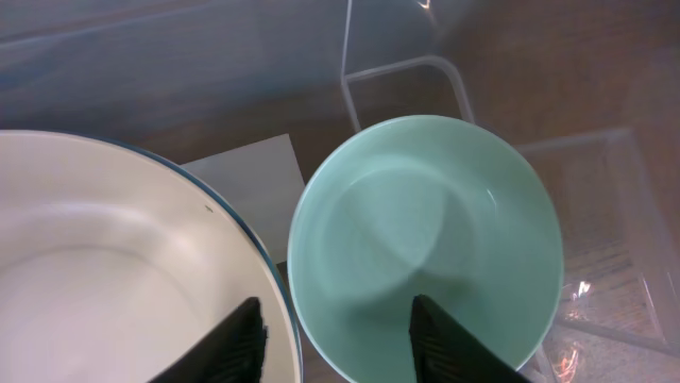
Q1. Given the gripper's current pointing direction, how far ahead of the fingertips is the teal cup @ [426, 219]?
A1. 0.095 m more.

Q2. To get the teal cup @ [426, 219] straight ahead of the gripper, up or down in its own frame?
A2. It's down in the gripper's frame.

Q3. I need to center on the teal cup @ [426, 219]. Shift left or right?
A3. Right, judging by the image.

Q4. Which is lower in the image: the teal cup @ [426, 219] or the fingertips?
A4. The fingertips are lower in the image.

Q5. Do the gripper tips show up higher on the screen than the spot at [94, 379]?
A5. Yes.

